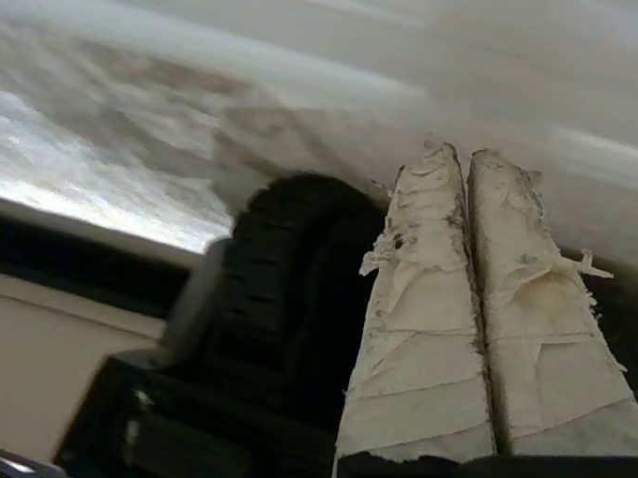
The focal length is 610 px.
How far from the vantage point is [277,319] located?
0.391 m

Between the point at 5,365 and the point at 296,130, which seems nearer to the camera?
the point at 296,130

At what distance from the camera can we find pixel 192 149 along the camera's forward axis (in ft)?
1.581

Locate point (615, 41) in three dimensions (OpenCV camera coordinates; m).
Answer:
(0.103, -0.069, 0.193)

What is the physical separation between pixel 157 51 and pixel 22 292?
3.285 feet

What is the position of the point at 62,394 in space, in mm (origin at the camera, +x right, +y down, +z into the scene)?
(-435, 265, 1129)

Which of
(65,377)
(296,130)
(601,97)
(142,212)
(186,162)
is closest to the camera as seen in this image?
(601,97)

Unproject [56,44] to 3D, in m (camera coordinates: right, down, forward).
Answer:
(-0.148, -0.112, 0.364)

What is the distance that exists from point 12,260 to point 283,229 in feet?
3.458

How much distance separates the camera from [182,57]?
32.3 centimetres

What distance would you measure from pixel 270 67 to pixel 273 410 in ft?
0.653

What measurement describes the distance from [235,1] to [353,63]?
5.6 centimetres

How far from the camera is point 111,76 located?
0.385 metres

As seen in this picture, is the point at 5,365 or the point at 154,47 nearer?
the point at 154,47

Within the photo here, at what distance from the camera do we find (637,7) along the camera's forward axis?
0.572 ft

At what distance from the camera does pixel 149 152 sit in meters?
0.530

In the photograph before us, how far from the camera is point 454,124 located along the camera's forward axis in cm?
29.3

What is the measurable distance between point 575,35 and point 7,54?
359 mm

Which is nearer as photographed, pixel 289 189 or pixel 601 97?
pixel 601 97

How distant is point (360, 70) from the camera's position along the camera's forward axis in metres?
0.275

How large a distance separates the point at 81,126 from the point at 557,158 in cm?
38.9

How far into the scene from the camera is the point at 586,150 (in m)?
0.273

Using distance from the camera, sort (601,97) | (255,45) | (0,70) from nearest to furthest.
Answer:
(601,97) < (255,45) < (0,70)
